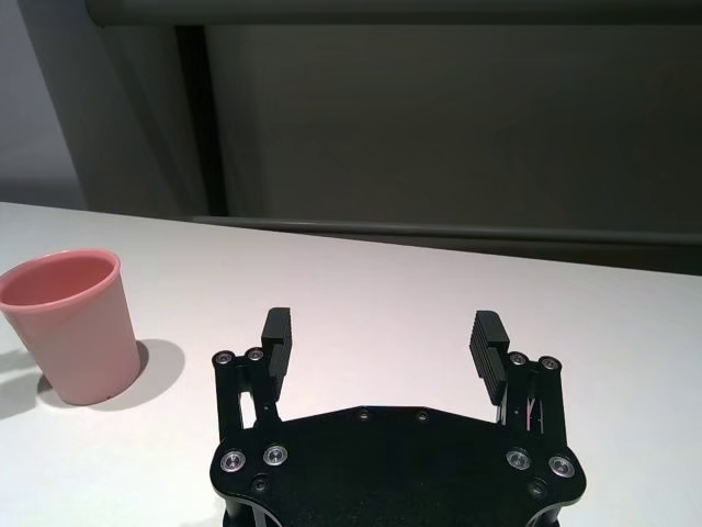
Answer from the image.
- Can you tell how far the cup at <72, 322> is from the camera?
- 24.3 centimeters.
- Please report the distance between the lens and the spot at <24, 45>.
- 51.8 centimeters.
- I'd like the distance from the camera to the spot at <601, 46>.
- 76.9 centimeters.
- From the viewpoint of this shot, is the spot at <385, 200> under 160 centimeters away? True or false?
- True.
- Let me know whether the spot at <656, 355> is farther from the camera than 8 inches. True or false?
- True.
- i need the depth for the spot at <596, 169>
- 88.1 centimeters.
